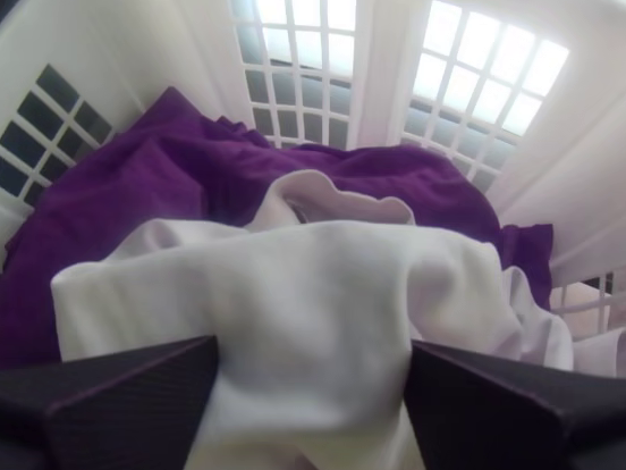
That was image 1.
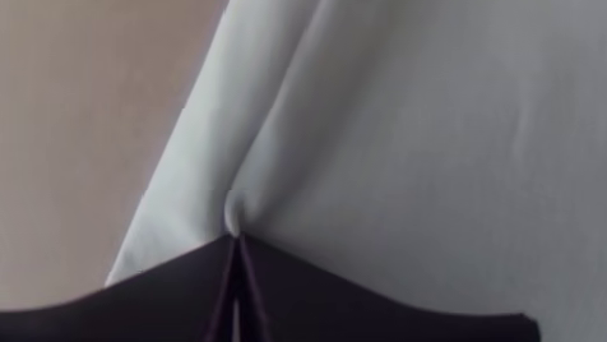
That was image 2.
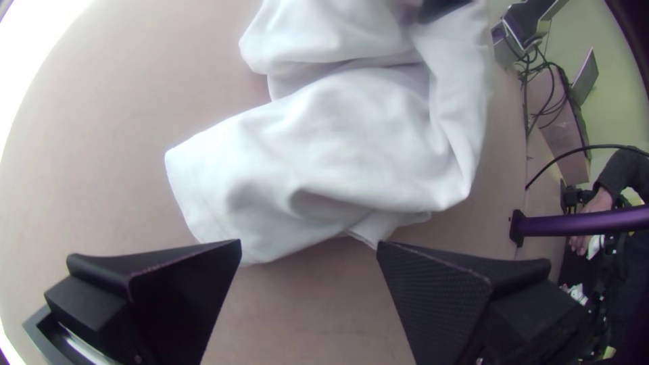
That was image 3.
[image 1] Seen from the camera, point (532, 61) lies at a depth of 17.4 centimeters.
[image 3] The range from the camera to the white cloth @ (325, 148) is 11.9 centimeters.
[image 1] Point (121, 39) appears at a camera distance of 21.3 centimeters.
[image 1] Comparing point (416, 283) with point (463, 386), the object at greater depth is point (416, 283).
